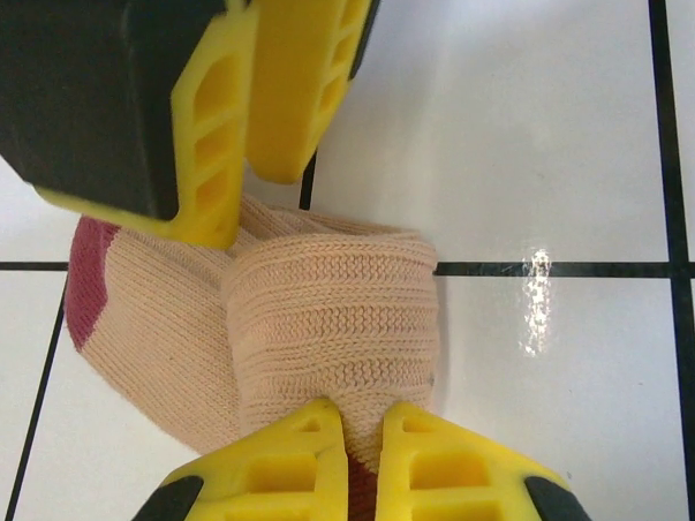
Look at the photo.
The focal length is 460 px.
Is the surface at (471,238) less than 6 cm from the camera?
No
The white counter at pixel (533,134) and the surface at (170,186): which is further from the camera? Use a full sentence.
Between the white counter at pixel (533,134) and the surface at (170,186), the more distant from the lens is the white counter at pixel (533,134).
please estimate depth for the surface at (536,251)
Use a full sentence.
The camera sees the surface at (536,251) at a depth of 11.8 cm.
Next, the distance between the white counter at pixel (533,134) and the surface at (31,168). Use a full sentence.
Measured in 3D, the distance from the white counter at pixel (533,134) to the surface at (31,168) is 11.9 cm.
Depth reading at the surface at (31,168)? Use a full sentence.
Seen from the camera, the surface at (31,168) lies at a depth of 8.0 cm.
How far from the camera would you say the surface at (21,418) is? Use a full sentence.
The surface at (21,418) has a depth from the camera of 16.7 cm.
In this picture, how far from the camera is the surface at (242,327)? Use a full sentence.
From the look of it, the surface at (242,327) is 11.0 cm from the camera.
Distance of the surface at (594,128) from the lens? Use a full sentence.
The estimated depth of the surface at (594,128) from the camera is 12.1 cm.
